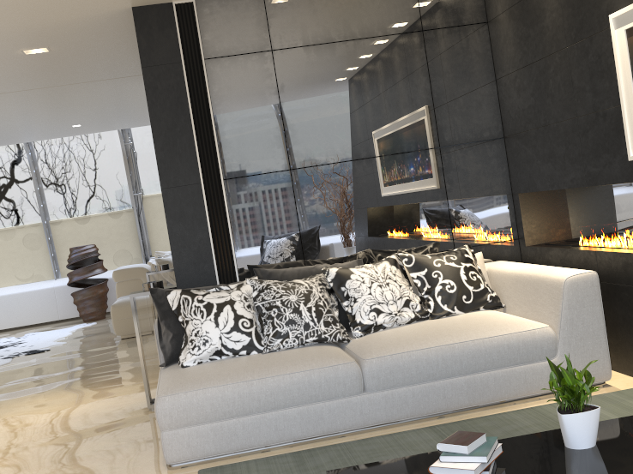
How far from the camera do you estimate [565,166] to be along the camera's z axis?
5.03 metres

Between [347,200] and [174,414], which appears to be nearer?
[174,414]

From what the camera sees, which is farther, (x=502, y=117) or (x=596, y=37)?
(x=502, y=117)

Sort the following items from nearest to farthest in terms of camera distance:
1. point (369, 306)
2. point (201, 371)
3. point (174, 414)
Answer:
point (174, 414)
point (201, 371)
point (369, 306)

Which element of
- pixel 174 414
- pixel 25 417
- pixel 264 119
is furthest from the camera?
pixel 25 417

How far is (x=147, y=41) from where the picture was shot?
538 cm

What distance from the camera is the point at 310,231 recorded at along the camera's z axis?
5.60 metres

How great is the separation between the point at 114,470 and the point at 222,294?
1.23 metres

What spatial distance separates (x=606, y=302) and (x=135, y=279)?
7.03 meters

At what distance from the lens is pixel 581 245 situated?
17.1 feet

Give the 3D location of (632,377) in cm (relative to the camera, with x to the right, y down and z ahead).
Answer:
(188, 84, 465)

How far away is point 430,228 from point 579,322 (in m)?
1.56

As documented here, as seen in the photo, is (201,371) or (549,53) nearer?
(201,371)

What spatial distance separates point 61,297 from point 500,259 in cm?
884

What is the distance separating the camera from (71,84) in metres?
7.63

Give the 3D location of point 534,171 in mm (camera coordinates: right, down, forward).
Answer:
(1535, -459, 5458)

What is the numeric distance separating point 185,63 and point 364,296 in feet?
6.98

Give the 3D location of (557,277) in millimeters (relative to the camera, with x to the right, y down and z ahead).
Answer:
(1414, 237, 4550)

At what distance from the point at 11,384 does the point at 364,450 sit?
4.81 meters

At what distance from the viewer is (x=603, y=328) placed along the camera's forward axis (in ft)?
14.7

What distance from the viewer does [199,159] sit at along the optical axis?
5454 mm

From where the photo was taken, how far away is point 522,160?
561cm

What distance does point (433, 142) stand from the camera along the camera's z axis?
5758 mm
